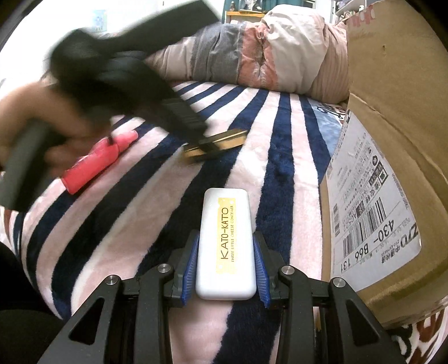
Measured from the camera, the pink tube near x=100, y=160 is 0.161 metres away.
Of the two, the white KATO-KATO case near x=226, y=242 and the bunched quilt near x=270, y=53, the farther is the bunched quilt.
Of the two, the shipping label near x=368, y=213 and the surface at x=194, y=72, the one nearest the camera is the shipping label near x=368, y=213.
